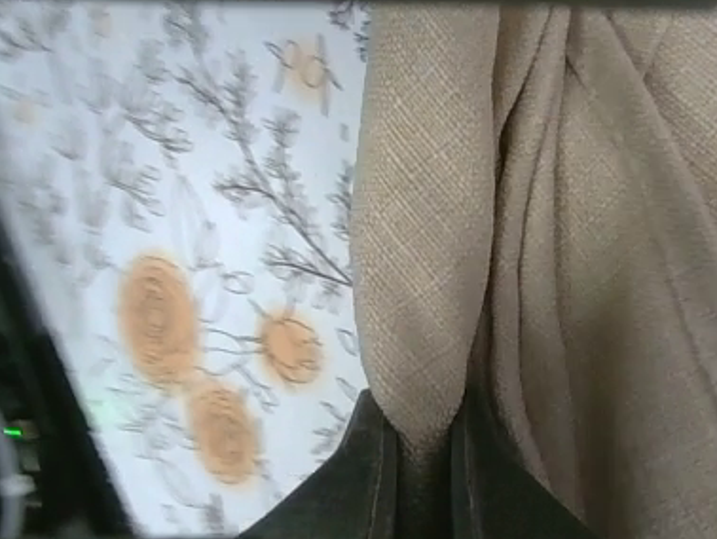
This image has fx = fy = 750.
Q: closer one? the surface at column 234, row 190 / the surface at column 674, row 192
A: the surface at column 674, row 192
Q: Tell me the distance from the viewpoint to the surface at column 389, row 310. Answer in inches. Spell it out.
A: five inches
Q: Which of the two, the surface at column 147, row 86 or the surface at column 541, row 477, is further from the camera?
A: the surface at column 147, row 86
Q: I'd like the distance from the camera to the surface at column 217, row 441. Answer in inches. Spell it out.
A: eight inches
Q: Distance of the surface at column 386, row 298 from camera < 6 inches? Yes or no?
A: yes
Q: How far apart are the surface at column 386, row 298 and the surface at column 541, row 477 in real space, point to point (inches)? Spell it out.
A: two inches
